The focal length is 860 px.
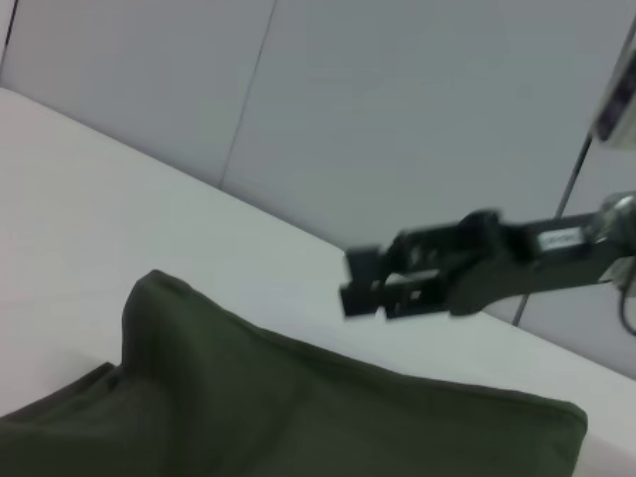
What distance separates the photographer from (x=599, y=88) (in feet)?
2.645

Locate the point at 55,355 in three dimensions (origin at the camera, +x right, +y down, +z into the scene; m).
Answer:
(-0.145, 0.065, 0.476)

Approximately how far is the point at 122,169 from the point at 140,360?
20.09 inches

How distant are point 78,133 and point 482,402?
2.172ft

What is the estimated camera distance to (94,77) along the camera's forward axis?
1.093 metres

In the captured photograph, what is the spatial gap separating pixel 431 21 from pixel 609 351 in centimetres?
36.7

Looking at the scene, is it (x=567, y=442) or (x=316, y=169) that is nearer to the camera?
(x=567, y=442)

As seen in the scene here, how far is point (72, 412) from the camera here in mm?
425

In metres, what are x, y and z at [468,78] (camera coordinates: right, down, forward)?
(0.150, -0.160, 0.865)

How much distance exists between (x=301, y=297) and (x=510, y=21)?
13.79 inches

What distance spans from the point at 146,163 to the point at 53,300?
1.611ft

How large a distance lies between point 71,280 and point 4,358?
0.140 m

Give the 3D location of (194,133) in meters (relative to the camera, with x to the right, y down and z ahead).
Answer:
(-0.149, -0.127, 1.036)

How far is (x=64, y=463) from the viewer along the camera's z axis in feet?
1.251

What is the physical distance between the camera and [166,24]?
103.8 centimetres

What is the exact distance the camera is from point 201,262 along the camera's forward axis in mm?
729

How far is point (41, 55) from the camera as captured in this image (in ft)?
3.682

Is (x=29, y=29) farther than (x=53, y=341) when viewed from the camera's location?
Yes

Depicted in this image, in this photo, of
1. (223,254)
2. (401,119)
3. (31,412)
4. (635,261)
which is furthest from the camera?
(401,119)

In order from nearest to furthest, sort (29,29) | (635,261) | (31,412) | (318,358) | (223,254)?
1. (31,412)
2. (635,261)
3. (318,358)
4. (223,254)
5. (29,29)

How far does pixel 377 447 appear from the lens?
1.605 feet

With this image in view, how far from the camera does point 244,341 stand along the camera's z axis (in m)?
0.555

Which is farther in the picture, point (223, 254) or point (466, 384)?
point (223, 254)
